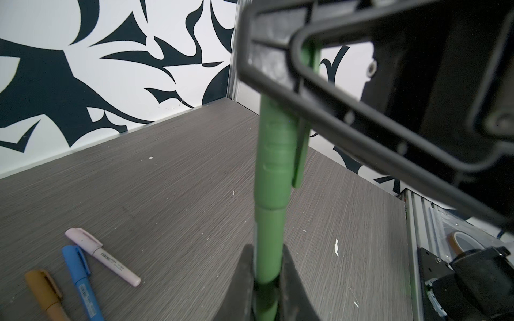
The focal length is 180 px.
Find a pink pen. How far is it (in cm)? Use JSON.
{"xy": [84, 240], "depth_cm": 27.5}
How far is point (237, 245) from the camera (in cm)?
33.5
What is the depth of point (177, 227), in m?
0.332
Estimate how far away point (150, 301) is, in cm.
25.1
